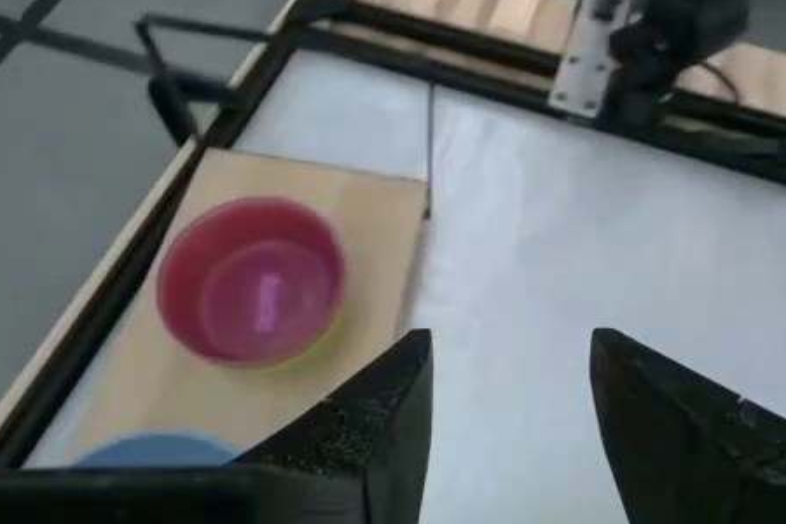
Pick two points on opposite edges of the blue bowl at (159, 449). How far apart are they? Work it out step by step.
Physical size: about 7.3 cm
Edges: (91, 451), (231, 447)
Size in pixels = sqrt((231 - 91)^2 + (451 - 447)^2) = 140 px
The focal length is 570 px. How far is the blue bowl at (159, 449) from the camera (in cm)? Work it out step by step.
Depth = focal length * physical size / size in pixels = 570 * 7.3 / 140 = 29.7 cm
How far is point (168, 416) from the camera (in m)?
0.388
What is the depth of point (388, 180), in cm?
48.0
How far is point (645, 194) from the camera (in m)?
0.558
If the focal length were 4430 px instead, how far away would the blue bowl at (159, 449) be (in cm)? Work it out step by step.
Depth = focal length * physical size / size in pixels = 4430 * 7.3 / 140 = 231.0 cm
